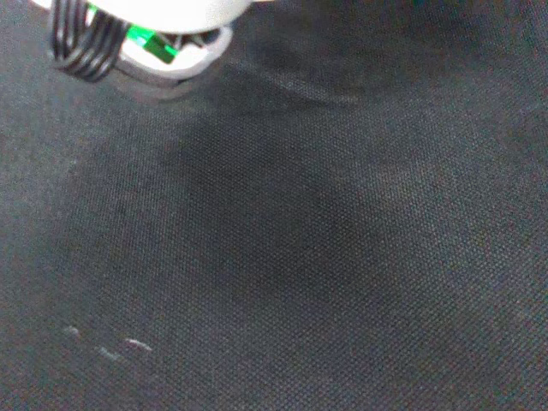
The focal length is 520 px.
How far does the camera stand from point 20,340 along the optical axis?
11.6cm

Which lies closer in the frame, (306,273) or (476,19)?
(306,273)

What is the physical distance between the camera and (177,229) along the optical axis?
0.12 metres

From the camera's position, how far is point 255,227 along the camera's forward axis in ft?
0.40

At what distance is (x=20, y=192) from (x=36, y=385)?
0.163ft

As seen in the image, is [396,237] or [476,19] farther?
[476,19]

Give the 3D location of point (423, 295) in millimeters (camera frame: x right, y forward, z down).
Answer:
(31, 110, 19)

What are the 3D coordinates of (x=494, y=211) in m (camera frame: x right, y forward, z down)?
(0.048, 0.117, 0.001)

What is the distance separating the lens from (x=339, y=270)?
0.12 m

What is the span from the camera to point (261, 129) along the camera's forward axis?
134 mm

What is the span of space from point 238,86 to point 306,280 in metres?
0.06

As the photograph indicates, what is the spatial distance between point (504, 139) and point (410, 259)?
1.53 inches

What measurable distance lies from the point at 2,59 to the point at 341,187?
110 millimetres

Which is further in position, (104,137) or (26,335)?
(104,137)

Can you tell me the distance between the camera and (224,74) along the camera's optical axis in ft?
0.47

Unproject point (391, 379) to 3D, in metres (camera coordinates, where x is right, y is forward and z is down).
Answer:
(0.023, 0.103, 0.034)

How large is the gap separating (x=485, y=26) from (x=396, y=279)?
76 mm

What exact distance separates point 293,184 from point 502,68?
6.2 centimetres

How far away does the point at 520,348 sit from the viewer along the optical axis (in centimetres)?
10.3

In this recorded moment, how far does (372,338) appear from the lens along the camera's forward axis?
107 millimetres

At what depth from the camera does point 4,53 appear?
6.23 inches
